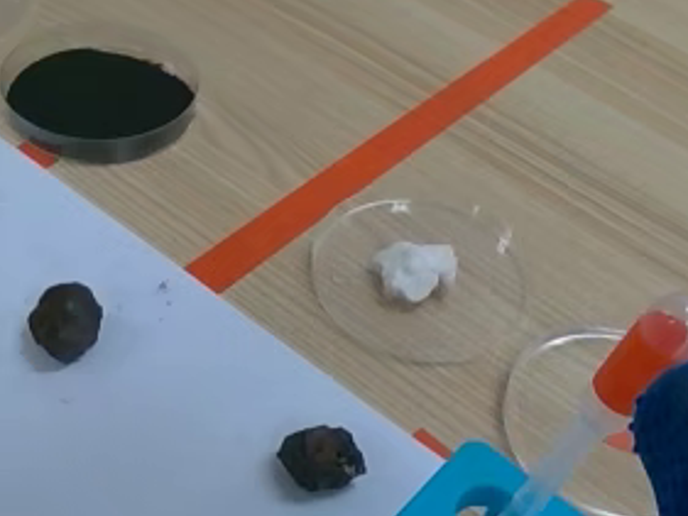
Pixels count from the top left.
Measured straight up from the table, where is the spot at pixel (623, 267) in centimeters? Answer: 0.0
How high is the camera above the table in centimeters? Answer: 28.6
